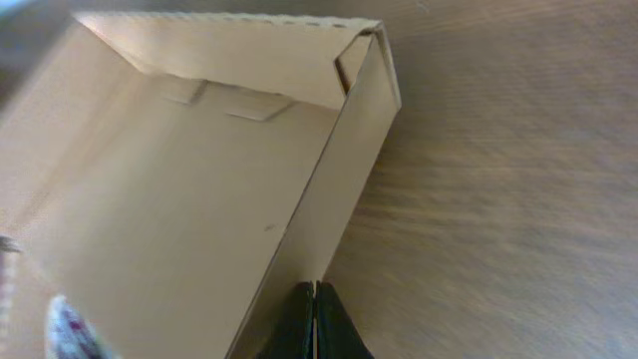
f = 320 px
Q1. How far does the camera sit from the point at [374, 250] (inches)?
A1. 7.0 in

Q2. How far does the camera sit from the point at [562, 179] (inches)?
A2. 5.3 in

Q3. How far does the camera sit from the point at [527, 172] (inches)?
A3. 5.6 in

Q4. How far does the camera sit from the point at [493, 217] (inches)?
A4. 5.8 in

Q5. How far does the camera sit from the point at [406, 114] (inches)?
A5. 6.7 in

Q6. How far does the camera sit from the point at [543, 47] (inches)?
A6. 5.5 in

